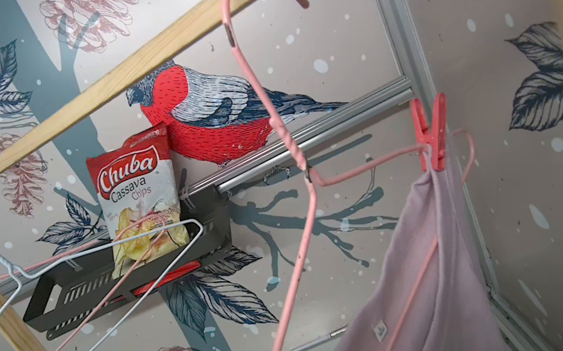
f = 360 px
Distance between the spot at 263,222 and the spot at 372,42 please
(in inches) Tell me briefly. A string stretched from the spot at 263,222 to the spot at 372,42 would measure 15.5 in.
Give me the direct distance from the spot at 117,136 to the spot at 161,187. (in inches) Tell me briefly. Going straight from the spot at 117,136 to the spot at 161,187 covers 6.5 in.
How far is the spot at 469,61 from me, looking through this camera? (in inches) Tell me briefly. The spot at 469,61 sits 19.7 in from the camera.
